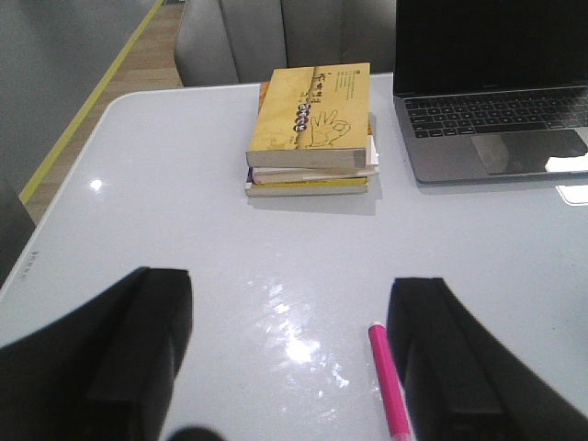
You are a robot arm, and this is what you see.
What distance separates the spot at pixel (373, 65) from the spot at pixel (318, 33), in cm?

Approximately 14.9cm

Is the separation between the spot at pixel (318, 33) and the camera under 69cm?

No

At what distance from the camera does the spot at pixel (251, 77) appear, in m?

Approximately 1.037m

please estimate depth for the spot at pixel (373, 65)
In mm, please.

Approximately 971mm

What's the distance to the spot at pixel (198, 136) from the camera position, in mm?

Approximately 687mm

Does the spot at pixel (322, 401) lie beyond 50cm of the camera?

No

